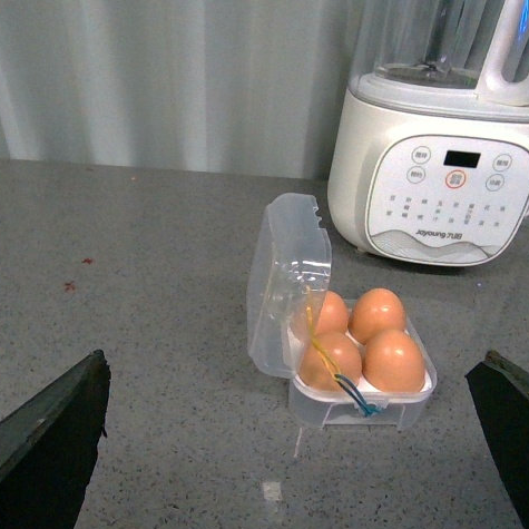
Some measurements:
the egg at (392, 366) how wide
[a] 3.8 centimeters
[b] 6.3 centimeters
a
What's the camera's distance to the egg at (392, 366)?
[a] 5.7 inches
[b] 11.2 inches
b
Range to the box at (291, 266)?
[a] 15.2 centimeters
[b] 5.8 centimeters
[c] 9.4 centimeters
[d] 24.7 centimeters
d
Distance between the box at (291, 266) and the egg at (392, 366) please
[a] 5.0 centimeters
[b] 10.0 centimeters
b
